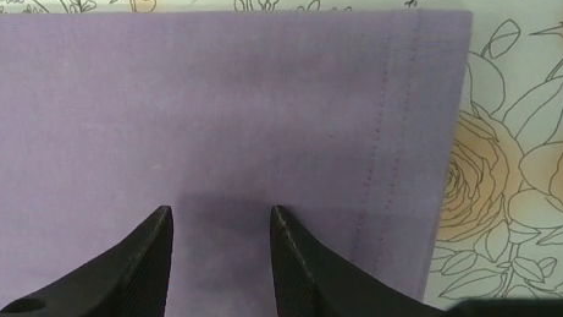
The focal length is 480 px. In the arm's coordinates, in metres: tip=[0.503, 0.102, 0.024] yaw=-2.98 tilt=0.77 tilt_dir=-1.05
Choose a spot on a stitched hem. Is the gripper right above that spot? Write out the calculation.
Stitched hem: pixel (408, 138)
Where the gripper would land: (229, 210)
Offset right in the image ≈ 0.054 m
Offset up in the image ≈ 0.027 m
Image right, in the arm's axes = (cos(yaw), sin(yaw)) = (cos(-2.98), sin(-2.98)) = (-0.987, -0.161)
Image up, in the arm's axes = (-sin(yaw), cos(yaw)) = (0.161, -0.987)
Move = offset right · image right + offset up · image up = 0.054 · (-0.987, -0.161) + 0.027 · (0.161, -0.987) = (-0.049, -0.035) m
New position = tip + move = (0.503, 0.102) + (-0.049, -0.035) = (0.454, 0.067) m
Distance to move = √((-0.049)² + (-0.035)²) = 0.060 m
Lined up (within 0.02 m)? 0.060 ≥ 0.02, so no
